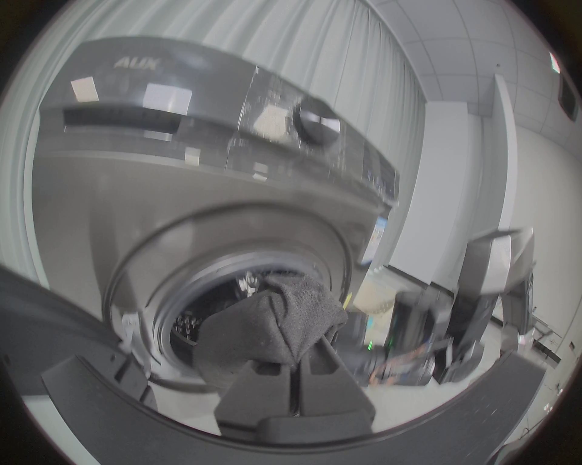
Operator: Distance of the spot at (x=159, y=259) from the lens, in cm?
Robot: It's roughly 13 centimetres from the lens.
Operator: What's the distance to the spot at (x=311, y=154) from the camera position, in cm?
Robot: Approximately 16 centimetres.
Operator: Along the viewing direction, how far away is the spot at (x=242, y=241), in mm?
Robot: About 176 millimetres.
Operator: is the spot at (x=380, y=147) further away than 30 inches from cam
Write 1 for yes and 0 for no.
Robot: 1
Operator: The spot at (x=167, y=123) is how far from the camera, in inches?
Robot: Roughly 4 inches.
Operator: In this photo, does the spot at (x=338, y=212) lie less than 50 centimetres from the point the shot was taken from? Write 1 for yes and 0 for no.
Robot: 1
